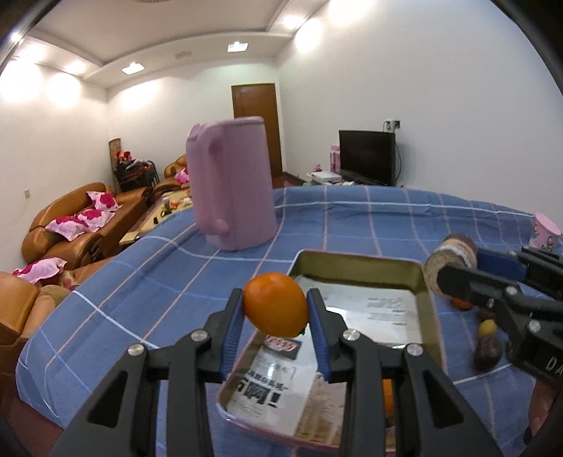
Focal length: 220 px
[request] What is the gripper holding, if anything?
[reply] a round orange fruit
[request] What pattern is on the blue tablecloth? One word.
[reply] plaid
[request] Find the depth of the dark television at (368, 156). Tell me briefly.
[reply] I'd say 65.2 in.
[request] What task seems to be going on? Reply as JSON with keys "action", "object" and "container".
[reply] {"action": "moving into or out of", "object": "orange fruit", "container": "open box"}
